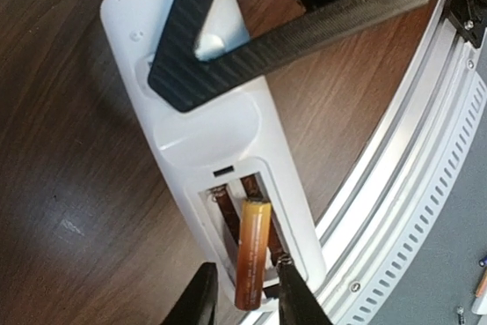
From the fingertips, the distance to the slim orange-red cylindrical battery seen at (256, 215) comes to 2.3 cm.
